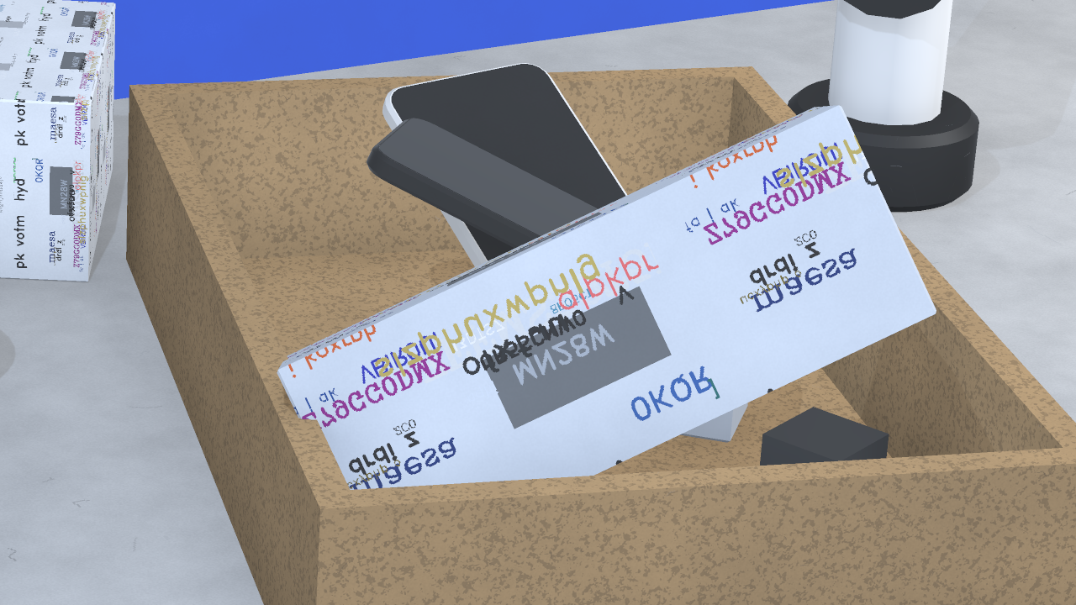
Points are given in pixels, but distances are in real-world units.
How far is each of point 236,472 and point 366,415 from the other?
0.10 m

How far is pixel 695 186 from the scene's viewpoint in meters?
1.17

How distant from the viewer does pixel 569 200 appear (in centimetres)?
134.6

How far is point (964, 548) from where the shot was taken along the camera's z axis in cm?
117.3

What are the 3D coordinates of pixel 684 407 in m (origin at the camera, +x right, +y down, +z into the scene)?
(0.047, 0.034, 1.170)

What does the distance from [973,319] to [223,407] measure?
0.26m

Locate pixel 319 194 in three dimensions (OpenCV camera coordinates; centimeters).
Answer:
(-8.9, -4.4, 147.1)

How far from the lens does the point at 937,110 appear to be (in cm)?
158.6

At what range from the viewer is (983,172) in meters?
1.62

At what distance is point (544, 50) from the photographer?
68.58 inches

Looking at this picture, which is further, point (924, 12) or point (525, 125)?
point (924, 12)

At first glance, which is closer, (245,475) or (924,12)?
(245,475)

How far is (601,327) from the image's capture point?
3.833 ft

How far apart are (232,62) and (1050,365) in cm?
57.8

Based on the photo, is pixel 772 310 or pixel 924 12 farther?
pixel 924 12

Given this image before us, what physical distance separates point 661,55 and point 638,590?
0.64 m

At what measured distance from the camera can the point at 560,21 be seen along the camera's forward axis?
6.426 feet
